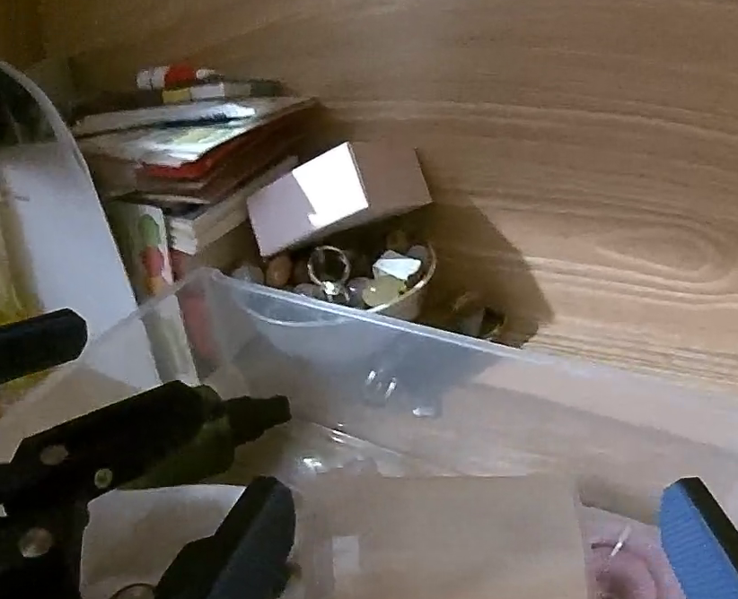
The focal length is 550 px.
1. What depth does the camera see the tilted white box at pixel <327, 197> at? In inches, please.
10.3
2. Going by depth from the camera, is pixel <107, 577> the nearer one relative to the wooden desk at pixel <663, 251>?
Yes.
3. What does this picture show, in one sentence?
A gripper's dark fingers reach over a clear plastic bin, with a bowl of small round objects, a pale box and a stack of books or papers behind it against a wood-grain surface.
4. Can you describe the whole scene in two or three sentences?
A translucent plastic container fills the lower part of the view, with black and blue gripper parts in front of it. Behind it are a stack of books or papers, a bowl filled with small rounded items and a pale box resting at an angle. The background is a light brown wood-grain surface, and a shadow falls to the right of the box.
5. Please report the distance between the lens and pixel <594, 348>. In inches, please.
12.0
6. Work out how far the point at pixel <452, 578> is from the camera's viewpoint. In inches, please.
4.4
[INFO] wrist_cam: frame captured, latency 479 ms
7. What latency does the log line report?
479 ms
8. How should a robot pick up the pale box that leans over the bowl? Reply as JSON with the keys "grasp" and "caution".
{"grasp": "grip two opposite sides gently and lift straight up", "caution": "avoid knocking the bowl and spilling the small items in it"}
